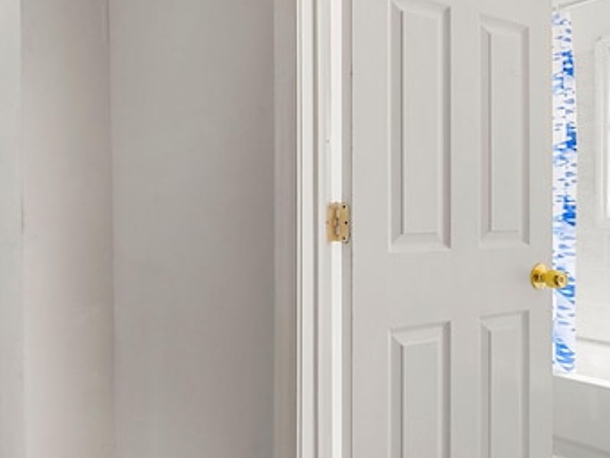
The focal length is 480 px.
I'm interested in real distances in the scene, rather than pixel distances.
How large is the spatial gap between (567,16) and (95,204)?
2709 millimetres

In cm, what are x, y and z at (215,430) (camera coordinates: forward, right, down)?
(122, -24, 52)

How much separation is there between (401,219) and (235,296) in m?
0.43

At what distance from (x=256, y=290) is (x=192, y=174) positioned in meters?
0.38

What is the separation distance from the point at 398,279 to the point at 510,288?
1.38ft

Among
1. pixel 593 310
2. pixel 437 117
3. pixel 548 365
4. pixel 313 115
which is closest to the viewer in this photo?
pixel 313 115

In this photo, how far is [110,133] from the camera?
160 cm

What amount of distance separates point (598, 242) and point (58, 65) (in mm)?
2966

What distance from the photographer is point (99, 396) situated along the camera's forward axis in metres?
1.58

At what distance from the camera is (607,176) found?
2998 millimetres

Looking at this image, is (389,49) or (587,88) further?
(587,88)

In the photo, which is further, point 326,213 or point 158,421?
point 158,421

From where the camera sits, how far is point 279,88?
1.02 meters

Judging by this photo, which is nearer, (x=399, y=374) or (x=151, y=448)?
(x=399, y=374)

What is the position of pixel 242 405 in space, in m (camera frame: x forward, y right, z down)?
(1.14, -0.16, 0.42)

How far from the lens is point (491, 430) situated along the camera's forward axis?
1.35 meters

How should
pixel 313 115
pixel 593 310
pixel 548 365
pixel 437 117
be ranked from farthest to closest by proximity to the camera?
pixel 593 310 > pixel 548 365 > pixel 437 117 > pixel 313 115

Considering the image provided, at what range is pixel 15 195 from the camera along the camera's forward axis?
1442 mm

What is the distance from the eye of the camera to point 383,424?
3.71 feet

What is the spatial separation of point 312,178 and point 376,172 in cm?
18

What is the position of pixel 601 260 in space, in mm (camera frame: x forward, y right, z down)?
(3014, 1663, 180)

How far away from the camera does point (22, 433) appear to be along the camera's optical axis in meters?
1.42

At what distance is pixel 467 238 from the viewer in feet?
4.24
